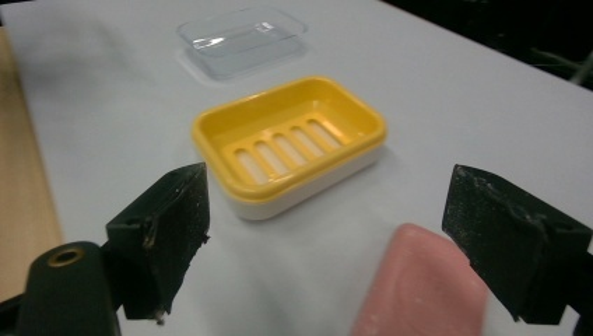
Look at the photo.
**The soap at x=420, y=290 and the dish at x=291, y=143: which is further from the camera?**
Of the soap at x=420, y=290 and the dish at x=291, y=143, the one sitting further away is the dish.

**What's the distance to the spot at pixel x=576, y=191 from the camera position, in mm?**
The distance from the camera to the spot at pixel x=576, y=191 is 238 mm.

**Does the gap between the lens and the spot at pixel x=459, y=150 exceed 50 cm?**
no

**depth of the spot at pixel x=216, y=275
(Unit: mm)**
The spot at pixel x=216, y=275 lies at roughly 180 mm from the camera.

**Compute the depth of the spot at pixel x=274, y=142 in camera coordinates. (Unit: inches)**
The spot at pixel x=274, y=142 is at a depth of 9.6 in.

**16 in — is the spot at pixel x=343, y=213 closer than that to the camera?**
yes

